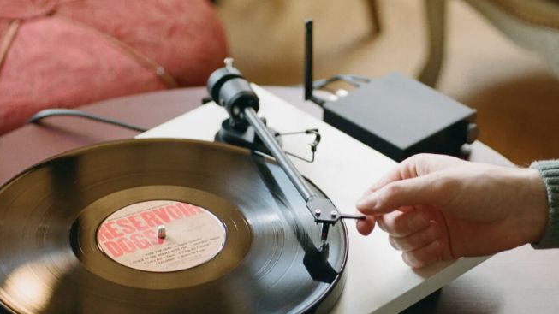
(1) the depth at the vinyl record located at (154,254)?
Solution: 118.0cm
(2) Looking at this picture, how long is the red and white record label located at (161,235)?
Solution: 10.3cm
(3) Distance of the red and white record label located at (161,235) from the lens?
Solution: 119.8cm
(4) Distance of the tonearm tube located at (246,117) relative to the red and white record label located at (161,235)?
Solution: 17.7cm
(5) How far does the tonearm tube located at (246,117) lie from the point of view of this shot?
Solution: 132.1cm
